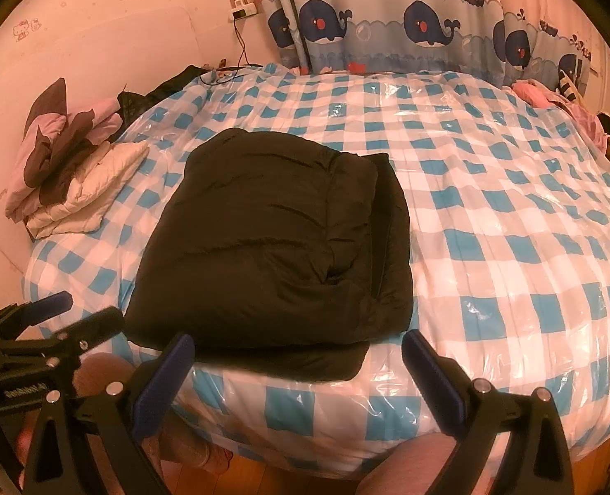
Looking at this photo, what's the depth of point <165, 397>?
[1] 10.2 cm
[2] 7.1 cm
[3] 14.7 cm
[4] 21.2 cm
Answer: 2
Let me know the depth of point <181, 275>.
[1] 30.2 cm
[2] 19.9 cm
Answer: 2
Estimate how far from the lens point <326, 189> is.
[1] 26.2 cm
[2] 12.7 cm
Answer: 1
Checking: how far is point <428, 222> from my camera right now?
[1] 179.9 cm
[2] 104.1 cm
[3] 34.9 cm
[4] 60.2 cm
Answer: 3
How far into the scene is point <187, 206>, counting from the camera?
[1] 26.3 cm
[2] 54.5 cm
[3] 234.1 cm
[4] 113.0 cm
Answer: 1
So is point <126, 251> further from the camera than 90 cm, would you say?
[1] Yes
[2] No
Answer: 2
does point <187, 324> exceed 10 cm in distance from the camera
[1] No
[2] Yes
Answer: 2
